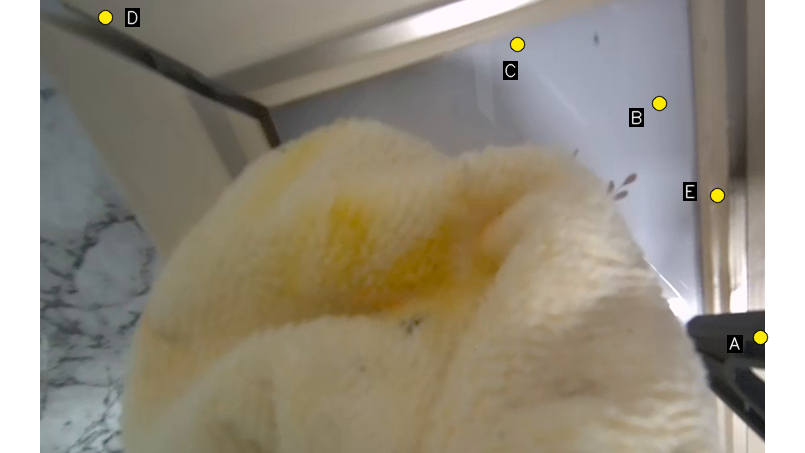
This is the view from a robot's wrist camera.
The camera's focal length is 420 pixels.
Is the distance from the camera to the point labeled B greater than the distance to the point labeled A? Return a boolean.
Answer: true
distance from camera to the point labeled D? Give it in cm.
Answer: 8.5 centimeters
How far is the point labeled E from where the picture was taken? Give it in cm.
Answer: 10.7 centimeters
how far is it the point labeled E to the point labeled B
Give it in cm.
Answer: 2.9 centimeters
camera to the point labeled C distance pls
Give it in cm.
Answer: 9.9 centimeters
